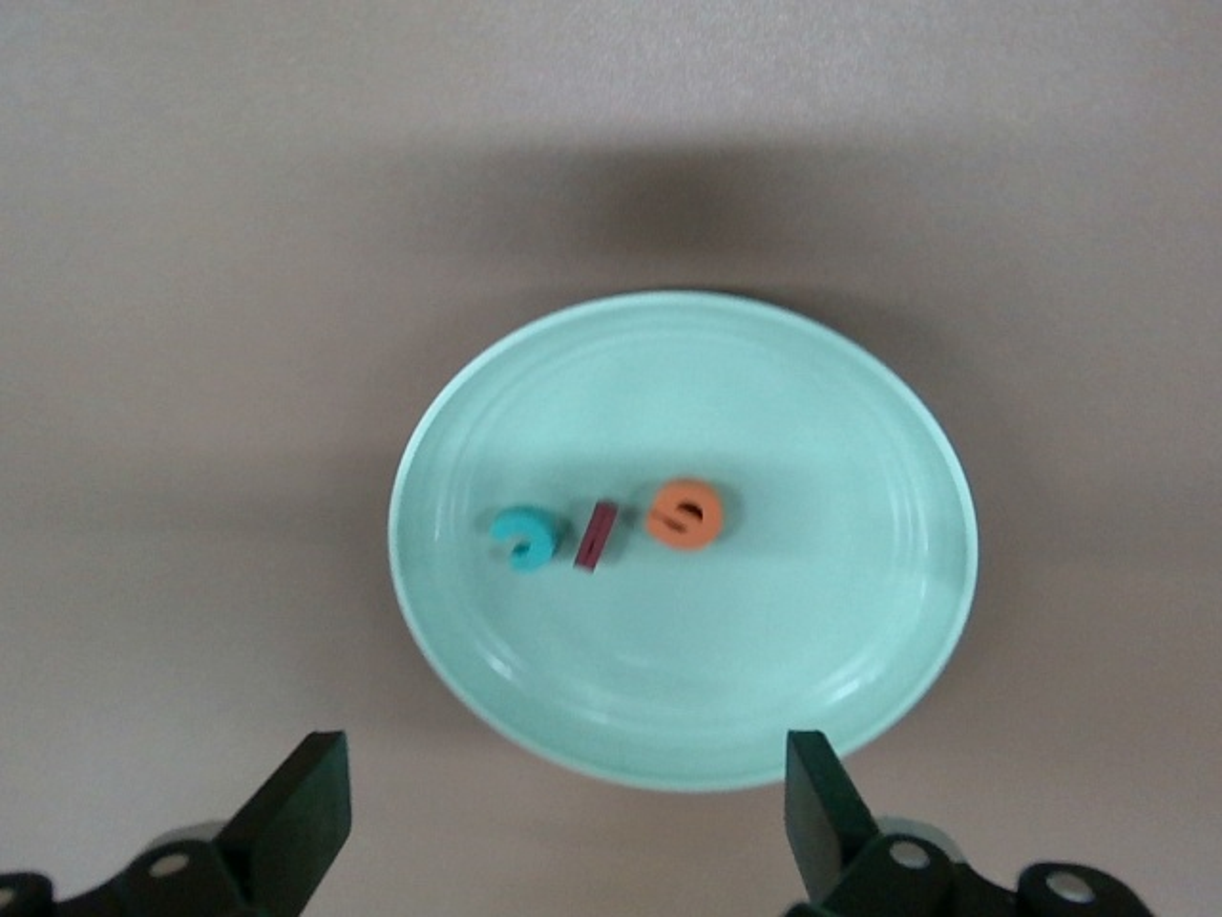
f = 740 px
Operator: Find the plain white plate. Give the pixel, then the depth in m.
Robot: not in this picture
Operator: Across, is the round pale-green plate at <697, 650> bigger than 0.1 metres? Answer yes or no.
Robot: yes
